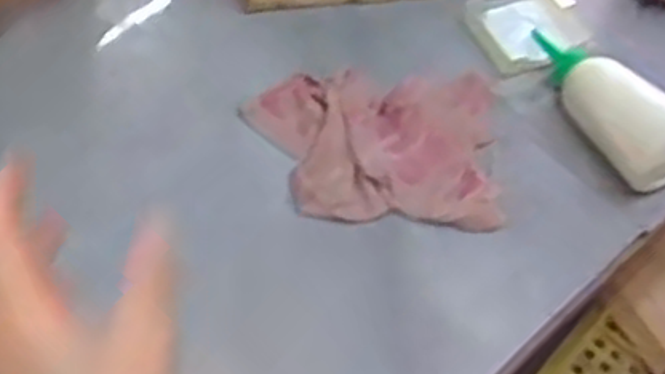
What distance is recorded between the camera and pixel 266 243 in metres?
0.655

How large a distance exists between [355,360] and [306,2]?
1.030 feet

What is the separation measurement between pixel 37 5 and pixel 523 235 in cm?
40.4

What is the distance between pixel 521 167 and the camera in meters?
0.729

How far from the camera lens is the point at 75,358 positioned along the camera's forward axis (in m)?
0.381

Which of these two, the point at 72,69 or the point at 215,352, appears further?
the point at 72,69

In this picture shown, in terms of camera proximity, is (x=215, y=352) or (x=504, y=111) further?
(x=504, y=111)

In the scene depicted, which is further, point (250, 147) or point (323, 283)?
point (250, 147)

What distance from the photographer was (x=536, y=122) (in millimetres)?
763

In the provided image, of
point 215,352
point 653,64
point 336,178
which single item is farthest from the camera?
point 653,64

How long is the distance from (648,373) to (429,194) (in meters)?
0.513

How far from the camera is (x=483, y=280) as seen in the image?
67.0cm

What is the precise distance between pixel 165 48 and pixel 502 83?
0.259 metres

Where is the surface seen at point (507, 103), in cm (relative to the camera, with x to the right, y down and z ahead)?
(13.1, -6.3, 77.5)

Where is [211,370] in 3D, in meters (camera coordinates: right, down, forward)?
(-0.074, 0.112, 0.616)

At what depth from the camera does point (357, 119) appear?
0.722 m

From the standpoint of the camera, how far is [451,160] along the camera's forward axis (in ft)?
2.350

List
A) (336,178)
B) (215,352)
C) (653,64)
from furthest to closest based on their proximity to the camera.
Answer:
(653,64) → (336,178) → (215,352)

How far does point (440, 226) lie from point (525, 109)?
13.6cm

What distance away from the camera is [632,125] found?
728 millimetres

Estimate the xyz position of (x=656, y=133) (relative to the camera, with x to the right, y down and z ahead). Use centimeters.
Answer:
(22.5, -3.7, 72.4)

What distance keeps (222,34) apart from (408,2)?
14.8 cm

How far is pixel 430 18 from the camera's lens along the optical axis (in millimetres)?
799
